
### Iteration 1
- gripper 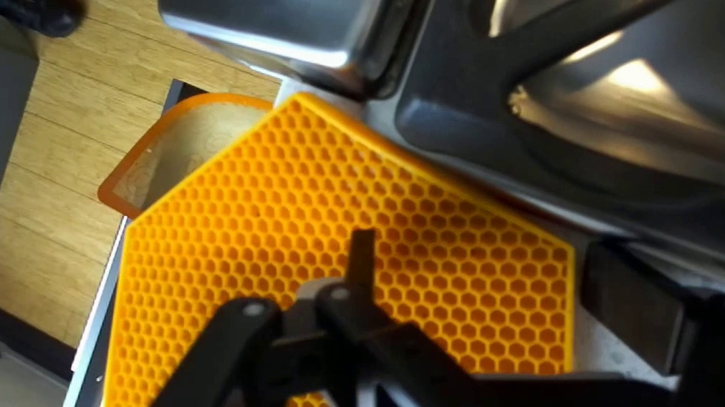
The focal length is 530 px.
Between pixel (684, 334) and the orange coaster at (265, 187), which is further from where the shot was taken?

The orange coaster at (265, 187)

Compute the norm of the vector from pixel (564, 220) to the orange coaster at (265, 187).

~9.6 cm

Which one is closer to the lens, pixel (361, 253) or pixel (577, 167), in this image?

Pixel (577, 167)


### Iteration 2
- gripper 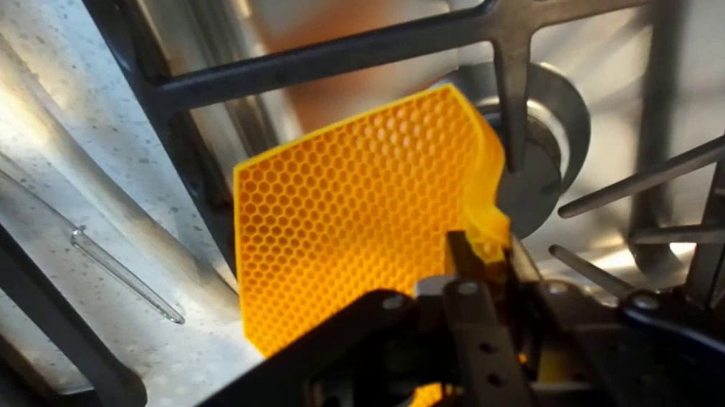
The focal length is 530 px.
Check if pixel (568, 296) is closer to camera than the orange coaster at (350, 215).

Yes

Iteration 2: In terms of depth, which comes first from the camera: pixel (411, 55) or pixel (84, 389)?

Pixel (411, 55)

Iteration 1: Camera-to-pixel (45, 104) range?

~130.4 cm

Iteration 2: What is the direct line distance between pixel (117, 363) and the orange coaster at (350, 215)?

~22.7 cm

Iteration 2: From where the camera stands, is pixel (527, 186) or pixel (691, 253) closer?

Pixel (527, 186)

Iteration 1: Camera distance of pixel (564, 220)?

~15.0 cm

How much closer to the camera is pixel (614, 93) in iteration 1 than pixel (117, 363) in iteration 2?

14.9 cm

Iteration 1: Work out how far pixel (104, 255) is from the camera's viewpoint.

~125.9 cm

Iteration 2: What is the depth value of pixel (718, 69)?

~28.7 cm

